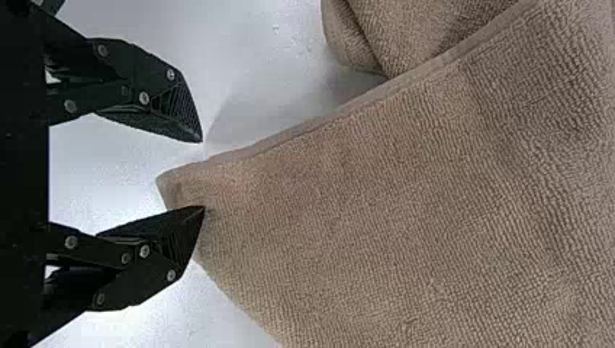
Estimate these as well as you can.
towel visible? yes
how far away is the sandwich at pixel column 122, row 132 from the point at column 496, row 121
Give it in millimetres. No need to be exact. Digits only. no sandwich in view
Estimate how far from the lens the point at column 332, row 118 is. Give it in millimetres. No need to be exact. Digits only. 194
